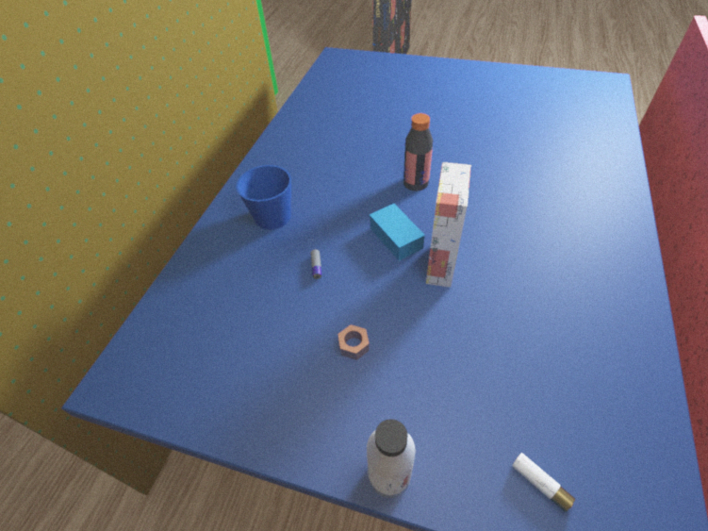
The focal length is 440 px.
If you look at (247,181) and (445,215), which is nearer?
(445,215)

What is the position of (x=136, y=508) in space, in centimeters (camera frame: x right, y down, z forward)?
(-55.2, 61.5, 112.6)

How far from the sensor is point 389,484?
445 millimetres

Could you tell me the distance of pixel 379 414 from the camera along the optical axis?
550 mm

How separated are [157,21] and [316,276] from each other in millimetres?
612

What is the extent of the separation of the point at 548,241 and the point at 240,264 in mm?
499

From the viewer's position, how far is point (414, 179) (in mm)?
788

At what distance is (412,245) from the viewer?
696mm

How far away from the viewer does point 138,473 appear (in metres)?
1.09

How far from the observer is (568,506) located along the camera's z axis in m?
0.46

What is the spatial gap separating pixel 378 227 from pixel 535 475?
1.329 ft

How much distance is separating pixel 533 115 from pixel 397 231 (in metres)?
0.48

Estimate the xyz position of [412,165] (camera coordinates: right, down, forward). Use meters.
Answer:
(0.101, -0.174, 0.766)

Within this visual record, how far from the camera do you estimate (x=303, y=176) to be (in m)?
0.85

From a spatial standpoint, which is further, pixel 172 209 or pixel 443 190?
pixel 172 209

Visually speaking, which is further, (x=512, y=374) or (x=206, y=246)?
(x=206, y=246)

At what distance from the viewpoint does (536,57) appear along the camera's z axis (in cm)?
250.3
